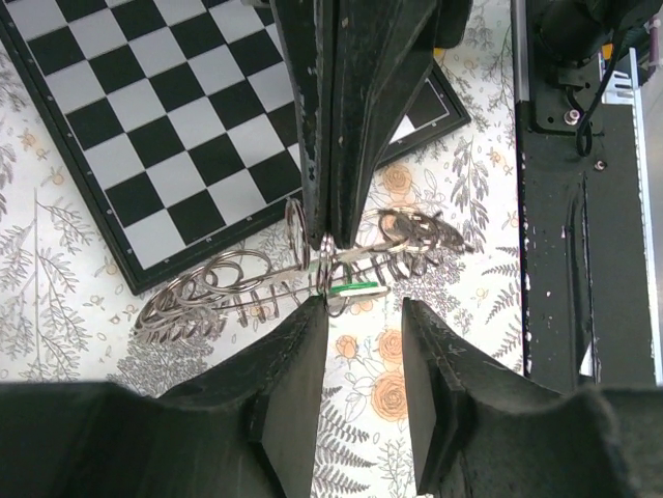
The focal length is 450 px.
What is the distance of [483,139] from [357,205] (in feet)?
1.083

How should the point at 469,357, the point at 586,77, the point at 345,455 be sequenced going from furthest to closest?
the point at 586,77 > the point at 345,455 > the point at 469,357

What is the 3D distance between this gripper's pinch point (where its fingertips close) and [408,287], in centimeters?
24.0

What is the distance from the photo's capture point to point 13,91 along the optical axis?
0.398 m

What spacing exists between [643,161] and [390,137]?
398 mm

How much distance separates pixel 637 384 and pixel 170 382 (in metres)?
0.401

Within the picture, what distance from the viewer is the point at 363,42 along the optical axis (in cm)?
10.5

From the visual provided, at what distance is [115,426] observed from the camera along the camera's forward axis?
0.115ft

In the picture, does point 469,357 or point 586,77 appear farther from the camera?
point 586,77

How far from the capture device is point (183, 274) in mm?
371

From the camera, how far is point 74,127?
37.5cm

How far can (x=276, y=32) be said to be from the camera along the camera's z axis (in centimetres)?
39.6

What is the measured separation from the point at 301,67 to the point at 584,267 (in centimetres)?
37.4

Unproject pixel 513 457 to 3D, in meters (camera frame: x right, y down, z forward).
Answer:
(0.019, 0.021, 0.044)

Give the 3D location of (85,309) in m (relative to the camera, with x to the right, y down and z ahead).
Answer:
(-0.194, 0.048, 0.369)

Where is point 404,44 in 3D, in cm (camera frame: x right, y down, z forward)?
(2.0, -5.6, 12.0)

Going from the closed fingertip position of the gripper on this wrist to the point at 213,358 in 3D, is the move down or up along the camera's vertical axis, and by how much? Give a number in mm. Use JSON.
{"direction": "down", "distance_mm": 68}

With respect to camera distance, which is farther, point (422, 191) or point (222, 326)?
point (422, 191)

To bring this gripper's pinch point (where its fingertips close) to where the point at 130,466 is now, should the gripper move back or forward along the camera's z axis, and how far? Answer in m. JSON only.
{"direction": "back", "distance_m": 0.112}

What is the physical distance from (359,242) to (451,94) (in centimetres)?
15.6

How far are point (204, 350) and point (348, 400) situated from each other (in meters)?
0.123

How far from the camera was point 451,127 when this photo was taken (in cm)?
38.7

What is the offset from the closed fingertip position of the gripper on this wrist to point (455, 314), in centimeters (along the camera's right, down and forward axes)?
(9.7, 3.7, 23.0)

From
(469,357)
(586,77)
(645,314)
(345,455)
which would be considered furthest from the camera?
(586,77)

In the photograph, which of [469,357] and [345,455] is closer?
[469,357]

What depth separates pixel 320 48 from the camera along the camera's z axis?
0.107m

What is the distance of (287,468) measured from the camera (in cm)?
8.3
